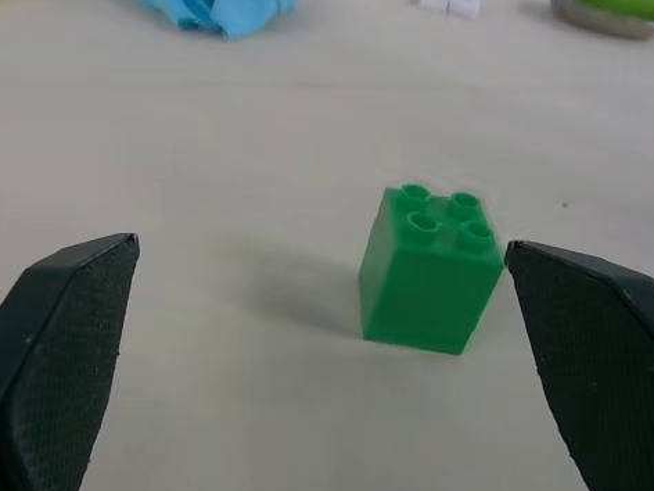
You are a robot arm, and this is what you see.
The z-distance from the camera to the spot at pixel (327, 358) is 6 in.
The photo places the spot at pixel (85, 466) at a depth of 3 in.
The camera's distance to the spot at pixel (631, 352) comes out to 3 in.
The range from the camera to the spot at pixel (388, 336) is 7 in.
